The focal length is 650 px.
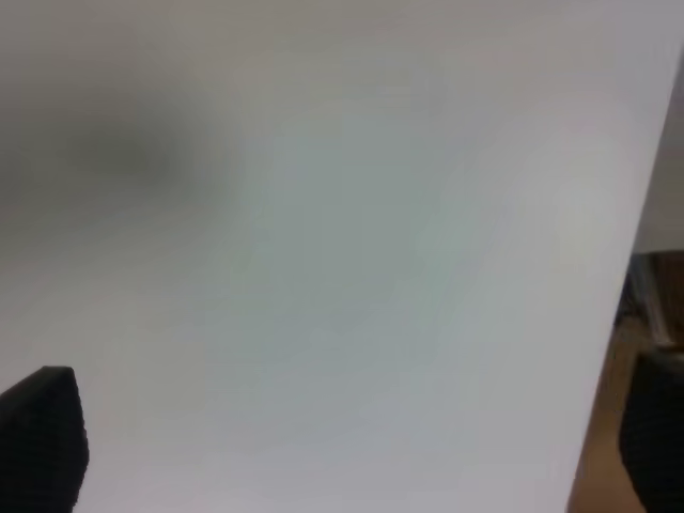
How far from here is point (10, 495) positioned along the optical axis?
91 mm

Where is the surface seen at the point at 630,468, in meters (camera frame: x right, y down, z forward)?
(0.053, 0.039, 0.122)

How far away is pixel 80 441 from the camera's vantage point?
0.114 meters

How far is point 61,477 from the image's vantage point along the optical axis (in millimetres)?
106

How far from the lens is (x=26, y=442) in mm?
94

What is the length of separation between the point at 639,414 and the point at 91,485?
0.163 m

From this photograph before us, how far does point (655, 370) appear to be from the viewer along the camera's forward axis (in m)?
0.115

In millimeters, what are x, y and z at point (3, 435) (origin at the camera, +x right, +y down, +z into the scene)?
(-46, 24, 89)

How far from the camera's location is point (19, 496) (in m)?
0.093

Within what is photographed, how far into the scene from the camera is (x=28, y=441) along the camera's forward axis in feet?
0.311

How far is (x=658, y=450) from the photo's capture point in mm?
113

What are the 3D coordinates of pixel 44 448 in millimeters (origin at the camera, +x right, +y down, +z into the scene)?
(-45, 29, 100)

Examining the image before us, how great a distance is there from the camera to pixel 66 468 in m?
0.108
